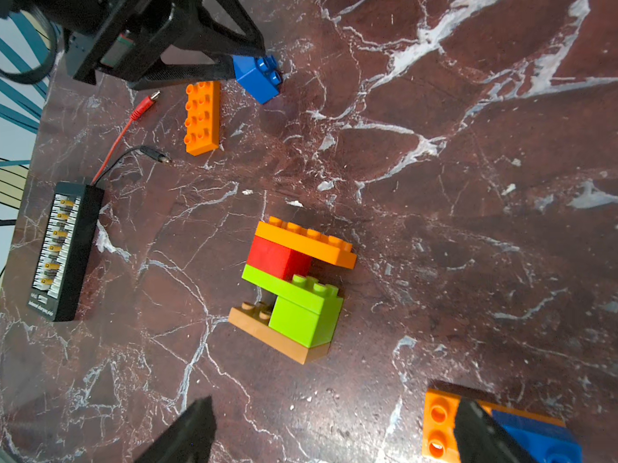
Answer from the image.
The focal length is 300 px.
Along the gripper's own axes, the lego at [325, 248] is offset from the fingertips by 5 mm left, 7 mm up and 96 mm forward.
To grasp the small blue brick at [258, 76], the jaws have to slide left.
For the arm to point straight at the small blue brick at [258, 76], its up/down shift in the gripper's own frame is 94 mm up.
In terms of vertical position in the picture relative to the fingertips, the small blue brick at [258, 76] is further up.
